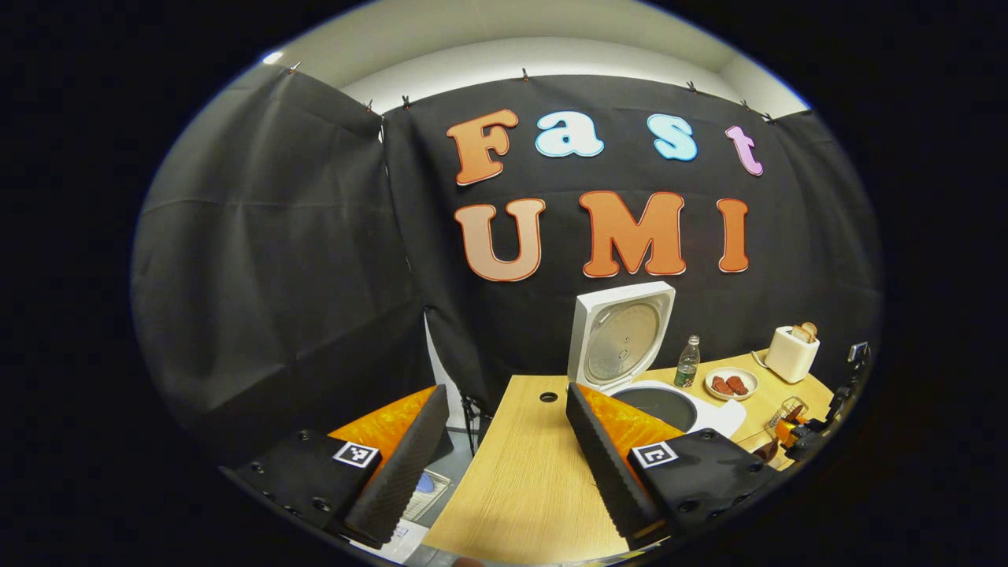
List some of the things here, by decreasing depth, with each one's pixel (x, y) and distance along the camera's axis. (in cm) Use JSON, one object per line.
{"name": "orange letter", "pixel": [474, 220], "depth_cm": 87.4}
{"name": "orange letter", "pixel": [474, 138], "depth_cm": 78.5}
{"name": "orange letter", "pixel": [612, 223], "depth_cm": 72.9}
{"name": "blue letter", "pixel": [578, 136], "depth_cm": 69.3}
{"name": "blue letter", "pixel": [675, 141], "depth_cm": 59.4}
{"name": "clear plastic bottle", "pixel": [689, 361], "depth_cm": 52.2}

